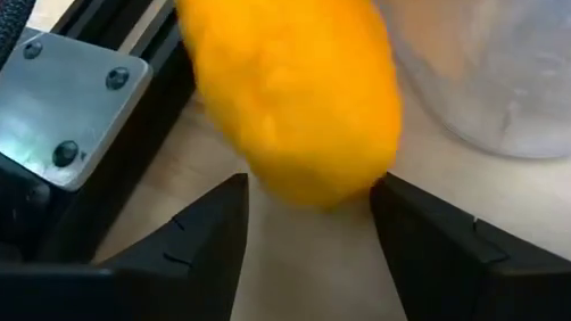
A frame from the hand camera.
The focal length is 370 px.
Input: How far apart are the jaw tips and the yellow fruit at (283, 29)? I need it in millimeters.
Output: That's about 47 millimeters.
